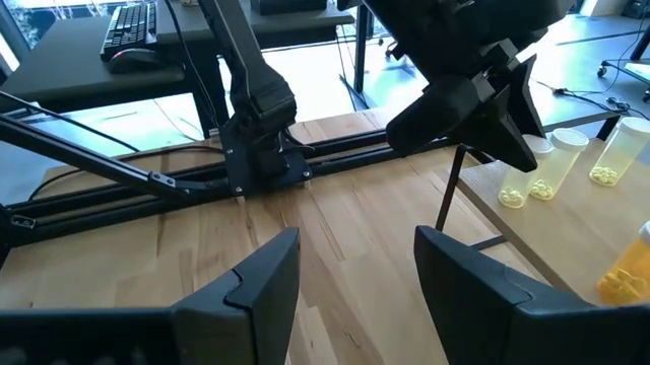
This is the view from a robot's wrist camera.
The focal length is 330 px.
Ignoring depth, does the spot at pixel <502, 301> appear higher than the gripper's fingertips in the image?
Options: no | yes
no
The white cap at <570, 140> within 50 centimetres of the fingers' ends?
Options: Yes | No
Yes
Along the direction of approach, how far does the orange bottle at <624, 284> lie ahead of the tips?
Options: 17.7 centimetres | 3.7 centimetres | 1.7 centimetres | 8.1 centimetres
8.1 centimetres
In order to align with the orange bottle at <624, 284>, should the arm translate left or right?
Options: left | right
right
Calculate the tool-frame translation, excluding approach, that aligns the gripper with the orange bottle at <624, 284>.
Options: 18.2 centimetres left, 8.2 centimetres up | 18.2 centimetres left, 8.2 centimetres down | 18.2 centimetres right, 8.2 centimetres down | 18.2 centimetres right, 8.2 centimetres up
18.2 centimetres right, 8.2 centimetres down
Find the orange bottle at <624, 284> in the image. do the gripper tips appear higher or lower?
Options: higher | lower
higher
